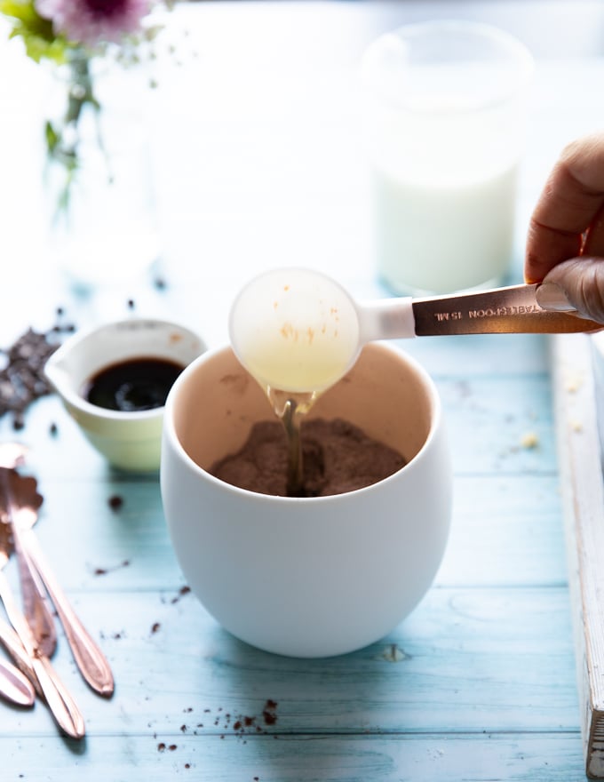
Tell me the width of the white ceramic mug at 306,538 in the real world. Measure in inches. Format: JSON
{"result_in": 3.6}

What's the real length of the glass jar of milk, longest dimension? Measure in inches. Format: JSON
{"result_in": 4.6}

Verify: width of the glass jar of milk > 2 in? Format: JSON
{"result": true}

